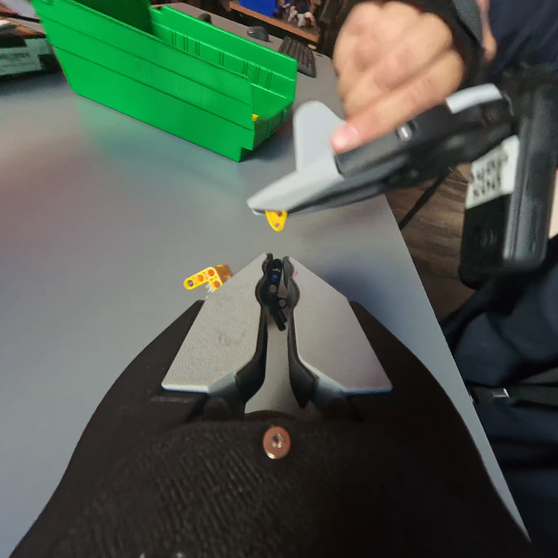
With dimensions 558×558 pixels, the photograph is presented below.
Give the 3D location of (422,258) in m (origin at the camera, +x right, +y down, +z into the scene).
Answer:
(1.025, -0.146, 1.673)

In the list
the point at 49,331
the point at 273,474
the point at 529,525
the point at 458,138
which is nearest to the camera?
the point at 273,474

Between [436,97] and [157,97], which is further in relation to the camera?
[157,97]

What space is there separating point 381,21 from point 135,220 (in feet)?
0.770

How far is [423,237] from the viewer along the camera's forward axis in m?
1.856

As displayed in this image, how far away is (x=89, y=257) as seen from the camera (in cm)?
19.1

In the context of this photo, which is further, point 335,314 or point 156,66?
point 156,66

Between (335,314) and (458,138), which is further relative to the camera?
(458,138)

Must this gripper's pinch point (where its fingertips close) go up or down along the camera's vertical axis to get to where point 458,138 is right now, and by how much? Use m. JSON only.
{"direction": "up", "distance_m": 0.061}

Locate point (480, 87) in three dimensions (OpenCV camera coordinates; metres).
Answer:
(0.104, -0.099, 0.121)

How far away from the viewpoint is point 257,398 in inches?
6.24

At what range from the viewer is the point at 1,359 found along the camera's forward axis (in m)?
0.137

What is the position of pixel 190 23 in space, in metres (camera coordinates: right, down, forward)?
(-0.149, -0.430, 0.394)

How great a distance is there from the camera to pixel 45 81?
343mm

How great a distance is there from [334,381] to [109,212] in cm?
25.6

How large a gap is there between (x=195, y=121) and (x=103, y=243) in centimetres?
21.6

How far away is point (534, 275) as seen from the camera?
0.232 m

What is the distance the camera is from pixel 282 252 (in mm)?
252

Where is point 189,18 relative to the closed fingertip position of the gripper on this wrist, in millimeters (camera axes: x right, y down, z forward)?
(-149, -419, 237)

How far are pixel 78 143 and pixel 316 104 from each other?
0.964 feet

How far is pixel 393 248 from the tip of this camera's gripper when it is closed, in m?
0.222

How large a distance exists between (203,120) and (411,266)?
12.99 inches

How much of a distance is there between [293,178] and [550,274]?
0.258 metres

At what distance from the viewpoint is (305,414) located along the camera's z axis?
0.160m

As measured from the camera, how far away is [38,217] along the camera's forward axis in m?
0.201

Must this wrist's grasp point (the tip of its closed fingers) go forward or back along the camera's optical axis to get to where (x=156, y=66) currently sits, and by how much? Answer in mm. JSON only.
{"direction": "forward", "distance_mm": 125}

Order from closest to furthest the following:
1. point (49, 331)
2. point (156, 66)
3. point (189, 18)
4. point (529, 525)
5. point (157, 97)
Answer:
point (49, 331) < point (529, 525) < point (156, 66) < point (157, 97) < point (189, 18)
